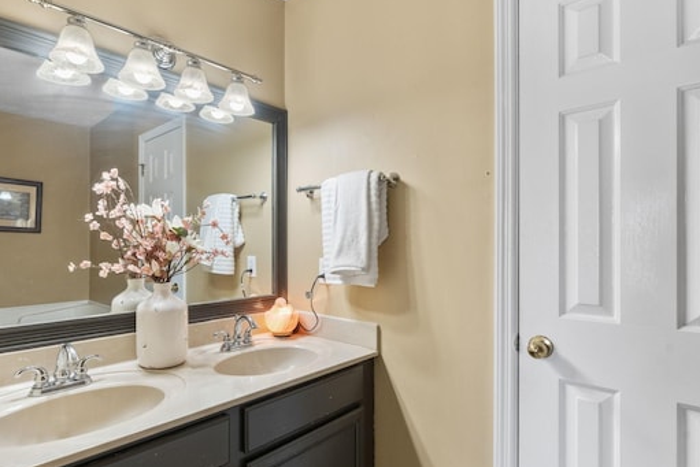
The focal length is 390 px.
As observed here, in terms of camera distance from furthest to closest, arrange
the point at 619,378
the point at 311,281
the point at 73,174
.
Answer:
the point at 311,281
the point at 73,174
the point at 619,378

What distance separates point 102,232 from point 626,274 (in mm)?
1635

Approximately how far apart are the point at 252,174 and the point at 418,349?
112cm

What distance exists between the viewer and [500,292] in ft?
4.21

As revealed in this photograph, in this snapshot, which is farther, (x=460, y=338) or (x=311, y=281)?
(x=311, y=281)

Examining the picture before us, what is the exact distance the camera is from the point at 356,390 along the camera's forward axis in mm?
1522

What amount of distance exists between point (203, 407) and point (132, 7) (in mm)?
1463

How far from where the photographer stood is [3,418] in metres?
0.92

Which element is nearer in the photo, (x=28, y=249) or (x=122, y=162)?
(x=28, y=249)

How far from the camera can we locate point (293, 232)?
1.96 meters

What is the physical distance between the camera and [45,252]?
1.23m

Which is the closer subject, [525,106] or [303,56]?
[525,106]

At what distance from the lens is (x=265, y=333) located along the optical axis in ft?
6.04

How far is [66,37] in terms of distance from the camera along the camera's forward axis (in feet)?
3.95

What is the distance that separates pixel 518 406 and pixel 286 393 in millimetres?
723

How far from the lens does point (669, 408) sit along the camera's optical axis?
3.35 feet

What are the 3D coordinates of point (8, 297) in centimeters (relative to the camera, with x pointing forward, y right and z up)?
(114, -108, -20)

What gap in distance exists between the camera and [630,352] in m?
1.08

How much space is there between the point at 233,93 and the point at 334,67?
0.47 m

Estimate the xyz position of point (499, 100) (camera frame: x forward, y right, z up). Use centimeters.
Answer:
(131, 46, 42)

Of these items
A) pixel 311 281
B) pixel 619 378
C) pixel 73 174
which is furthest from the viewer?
pixel 311 281

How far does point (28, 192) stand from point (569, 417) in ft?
5.91

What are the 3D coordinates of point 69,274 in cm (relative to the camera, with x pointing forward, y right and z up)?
(128, -97, -14)
